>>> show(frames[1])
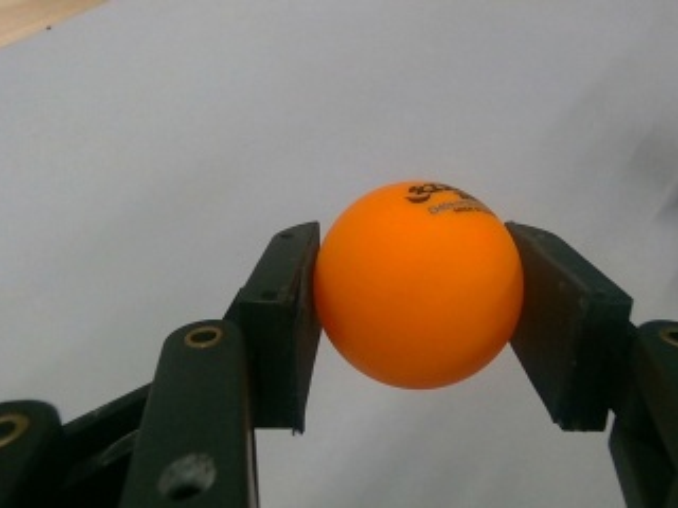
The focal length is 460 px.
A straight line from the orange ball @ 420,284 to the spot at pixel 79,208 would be 22 cm long.
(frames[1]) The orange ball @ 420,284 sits 8 cm from the camera.
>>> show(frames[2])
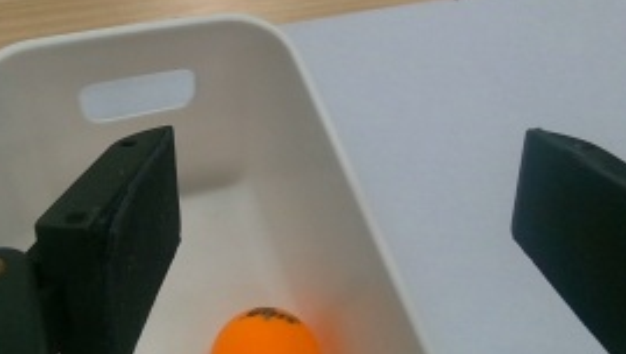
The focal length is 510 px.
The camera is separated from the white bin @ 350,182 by 15 cm.
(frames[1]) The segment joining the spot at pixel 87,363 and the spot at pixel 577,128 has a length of 31 cm.
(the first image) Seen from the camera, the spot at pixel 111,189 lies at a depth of 25 cm.
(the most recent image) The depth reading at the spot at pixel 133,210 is 8 cm.
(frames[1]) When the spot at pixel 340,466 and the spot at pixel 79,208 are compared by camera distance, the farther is the spot at pixel 79,208.
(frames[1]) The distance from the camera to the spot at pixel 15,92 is 28 cm.
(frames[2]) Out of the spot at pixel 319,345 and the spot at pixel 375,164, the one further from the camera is the spot at pixel 375,164.
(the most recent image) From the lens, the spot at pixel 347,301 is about 17 cm away.
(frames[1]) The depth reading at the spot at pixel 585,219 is 26 cm.
